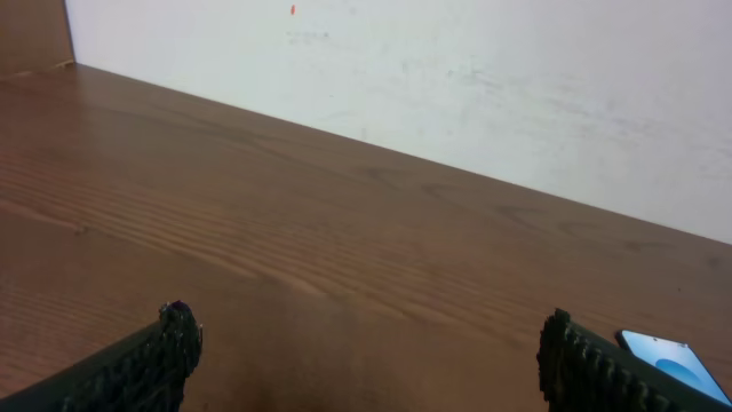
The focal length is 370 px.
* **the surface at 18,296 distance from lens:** 10.2 inches
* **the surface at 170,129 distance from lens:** 20.0 inches
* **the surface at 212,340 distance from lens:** 10.5 inches
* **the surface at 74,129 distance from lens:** 17.9 inches
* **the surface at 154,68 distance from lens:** 23.9 inches
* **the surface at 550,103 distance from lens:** 21.8 inches
